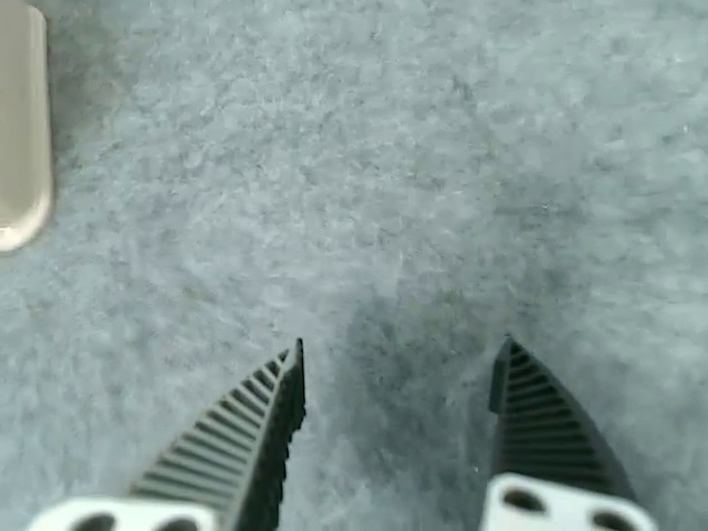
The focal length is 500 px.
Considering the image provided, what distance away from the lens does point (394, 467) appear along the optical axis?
14.1cm

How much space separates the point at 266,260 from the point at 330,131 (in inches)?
1.94

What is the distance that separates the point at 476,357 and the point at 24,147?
0.552ft

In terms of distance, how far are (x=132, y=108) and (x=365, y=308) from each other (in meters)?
0.108

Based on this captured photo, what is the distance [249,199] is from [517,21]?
0.112 meters

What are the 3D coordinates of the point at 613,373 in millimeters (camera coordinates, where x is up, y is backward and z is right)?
(-32, -143, 77)

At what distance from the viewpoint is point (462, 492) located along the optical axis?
0.138 metres

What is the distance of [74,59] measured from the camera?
185 mm

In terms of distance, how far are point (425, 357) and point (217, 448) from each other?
7.6 centimetres

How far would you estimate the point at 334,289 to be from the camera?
0.509 feet

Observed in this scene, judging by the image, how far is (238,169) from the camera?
168 mm

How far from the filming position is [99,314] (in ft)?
0.522

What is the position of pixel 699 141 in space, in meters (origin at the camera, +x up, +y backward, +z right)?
(0.038, -0.160, 0.114)

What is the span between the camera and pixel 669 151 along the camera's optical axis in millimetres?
160

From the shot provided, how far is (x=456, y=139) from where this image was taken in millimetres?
165

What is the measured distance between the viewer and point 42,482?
147mm

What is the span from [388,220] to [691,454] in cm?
10.6

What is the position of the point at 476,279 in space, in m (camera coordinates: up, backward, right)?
(-0.006, -0.152, 0.041)
